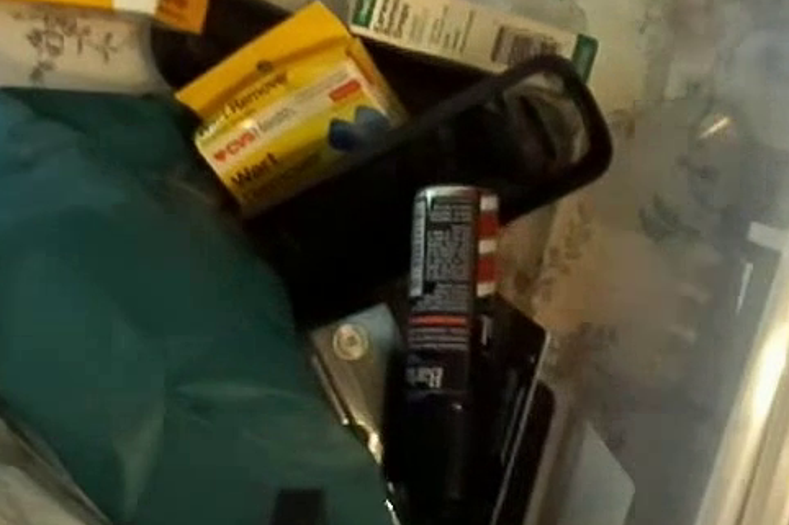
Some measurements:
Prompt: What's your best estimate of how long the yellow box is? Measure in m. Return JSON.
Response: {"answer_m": 0.085}

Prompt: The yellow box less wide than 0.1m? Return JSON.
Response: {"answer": true}

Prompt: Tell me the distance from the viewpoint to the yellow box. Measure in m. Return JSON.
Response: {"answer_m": 0.513}

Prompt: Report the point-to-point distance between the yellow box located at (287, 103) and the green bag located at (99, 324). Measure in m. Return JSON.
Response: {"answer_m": 0.230}

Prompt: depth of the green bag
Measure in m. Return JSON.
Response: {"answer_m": 0.310}

